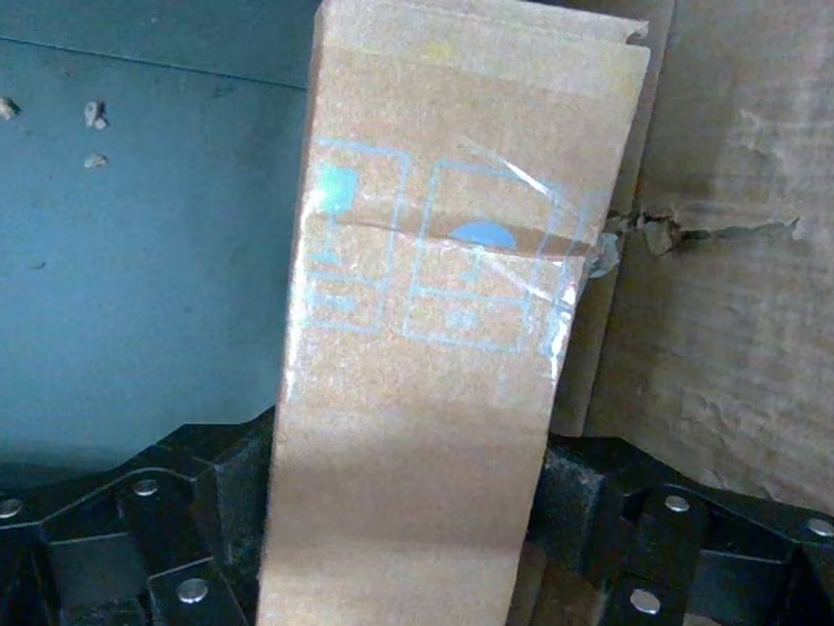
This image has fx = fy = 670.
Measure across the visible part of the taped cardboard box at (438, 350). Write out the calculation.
True size ≈ 5.2 cm
Edge pixels: (289, 335), (561, 363)
Apparent size = √((561 - 289)² + (363 - 335)²) = 273 px
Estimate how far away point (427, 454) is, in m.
0.131
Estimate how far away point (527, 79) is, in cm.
11.5
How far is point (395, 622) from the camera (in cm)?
14.0
